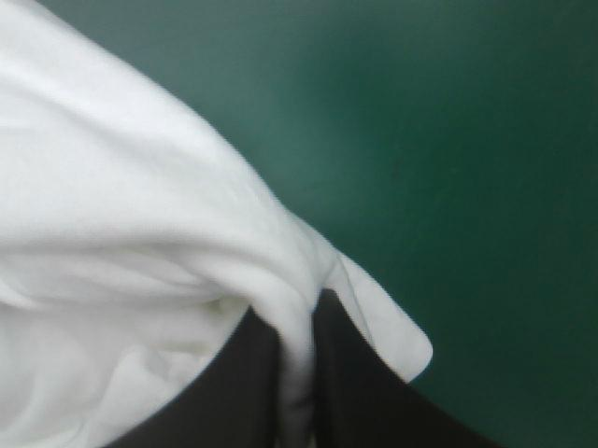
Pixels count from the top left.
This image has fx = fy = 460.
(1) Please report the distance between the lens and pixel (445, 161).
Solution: about 17.8 cm
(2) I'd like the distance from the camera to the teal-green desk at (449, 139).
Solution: about 17.7 cm
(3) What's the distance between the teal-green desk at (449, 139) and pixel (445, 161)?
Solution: about 0.8 cm
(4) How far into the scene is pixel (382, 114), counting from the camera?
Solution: about 17.2 cm
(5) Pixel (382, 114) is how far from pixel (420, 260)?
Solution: about 5.9 cm
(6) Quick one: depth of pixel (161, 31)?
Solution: about 15.3 cm
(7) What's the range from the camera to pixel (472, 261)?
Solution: about 18.7 cm
